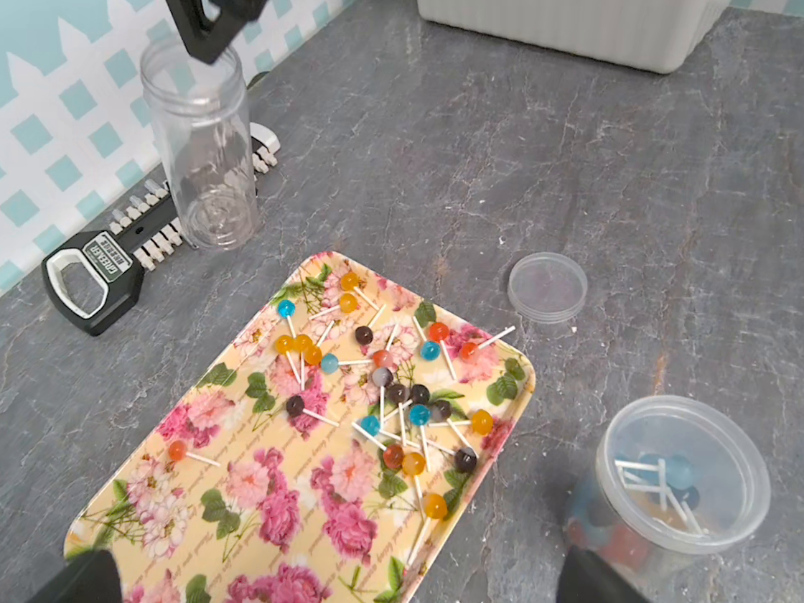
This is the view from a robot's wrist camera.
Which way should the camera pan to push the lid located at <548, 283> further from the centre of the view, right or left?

Left

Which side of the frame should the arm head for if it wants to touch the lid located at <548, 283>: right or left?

Right

